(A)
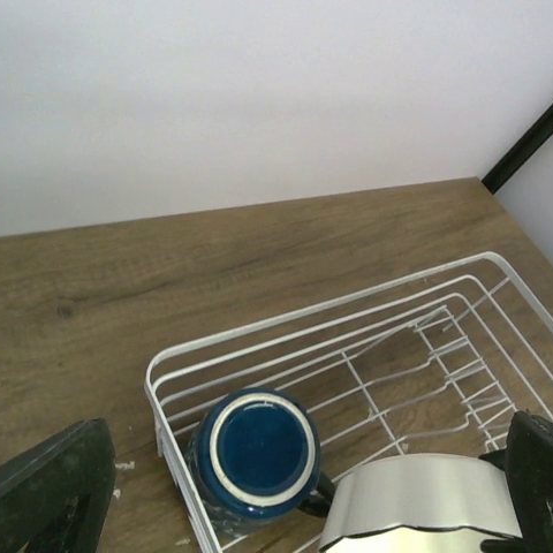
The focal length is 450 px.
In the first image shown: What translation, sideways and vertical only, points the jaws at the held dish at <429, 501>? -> 6.3 cm to the right; 12.9 cm down
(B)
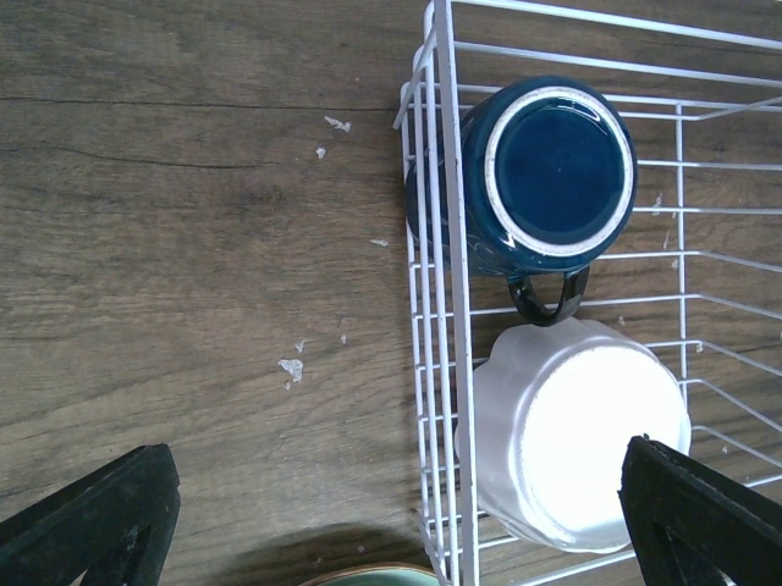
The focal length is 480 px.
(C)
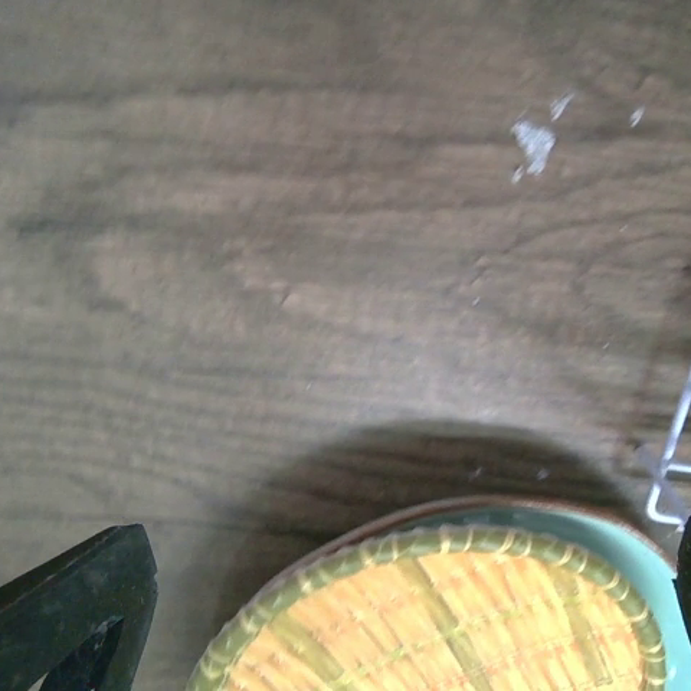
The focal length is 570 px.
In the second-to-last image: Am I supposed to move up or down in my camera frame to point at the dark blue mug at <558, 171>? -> Up
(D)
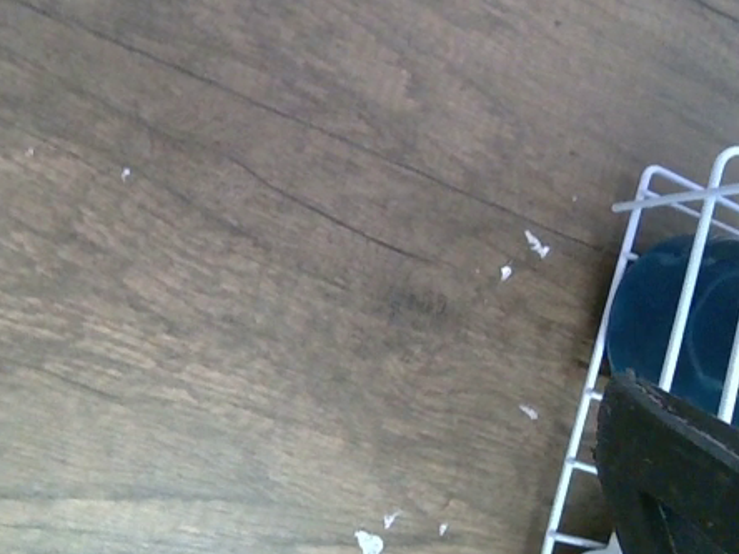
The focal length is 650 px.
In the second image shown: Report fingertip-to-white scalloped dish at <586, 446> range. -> 19.2 cm
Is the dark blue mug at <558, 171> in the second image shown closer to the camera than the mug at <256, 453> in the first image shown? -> Yes
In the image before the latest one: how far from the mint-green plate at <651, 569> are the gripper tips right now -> 14.9 cm
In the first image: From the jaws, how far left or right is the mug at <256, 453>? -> 3.3 cm to the left
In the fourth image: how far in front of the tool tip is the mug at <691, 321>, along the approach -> 12.4 cm
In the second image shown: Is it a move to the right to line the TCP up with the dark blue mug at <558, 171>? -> Yes
